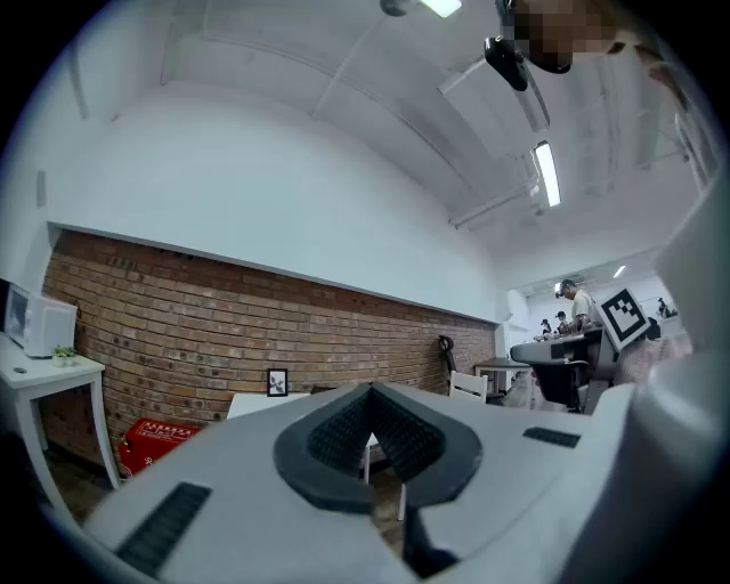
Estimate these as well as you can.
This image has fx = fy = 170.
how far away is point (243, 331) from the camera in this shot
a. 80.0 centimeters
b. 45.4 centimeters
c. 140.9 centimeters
a

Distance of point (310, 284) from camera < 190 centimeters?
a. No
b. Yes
b

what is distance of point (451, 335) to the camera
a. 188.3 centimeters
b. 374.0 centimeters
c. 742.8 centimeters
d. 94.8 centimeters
a

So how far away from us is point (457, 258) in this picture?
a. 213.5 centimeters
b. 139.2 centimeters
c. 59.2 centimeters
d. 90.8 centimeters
a

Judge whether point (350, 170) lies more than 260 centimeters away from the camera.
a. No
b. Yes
a

